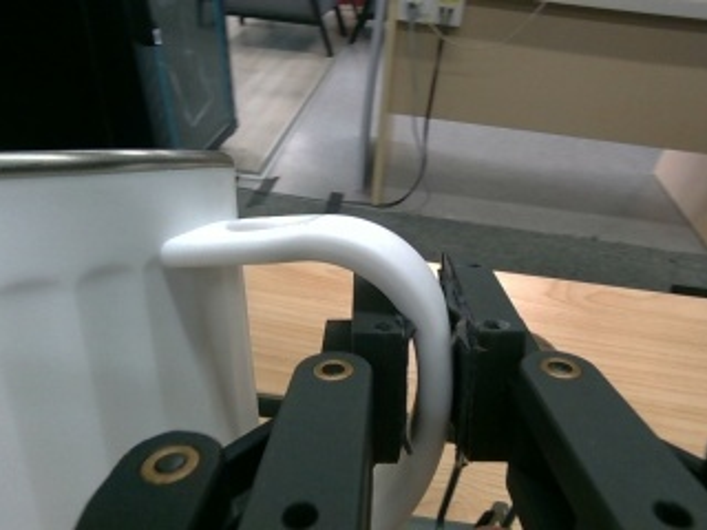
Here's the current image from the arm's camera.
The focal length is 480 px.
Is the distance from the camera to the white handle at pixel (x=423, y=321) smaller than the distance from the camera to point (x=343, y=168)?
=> Yes.
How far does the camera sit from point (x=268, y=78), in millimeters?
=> About 2739 mm.
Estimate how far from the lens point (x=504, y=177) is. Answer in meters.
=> About 1.978 m.
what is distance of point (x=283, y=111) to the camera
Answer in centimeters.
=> About 236.4 cm.
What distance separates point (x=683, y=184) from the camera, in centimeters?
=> About 185.9 cm.
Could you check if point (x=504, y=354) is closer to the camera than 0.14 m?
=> Yes.
